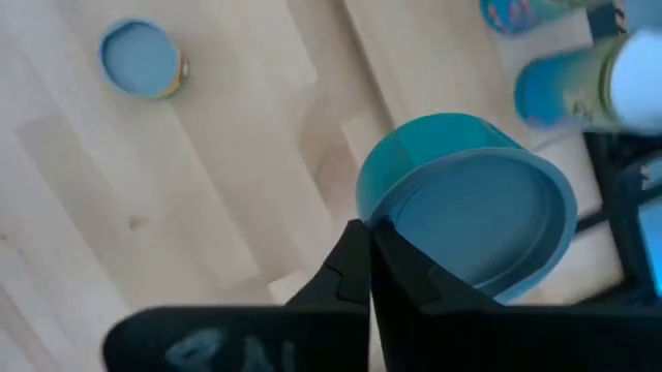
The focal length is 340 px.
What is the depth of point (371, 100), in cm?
34.1
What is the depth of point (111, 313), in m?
0.35
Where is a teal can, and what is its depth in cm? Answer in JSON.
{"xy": [474, 197], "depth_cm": 11.6}
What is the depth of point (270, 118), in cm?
33.4
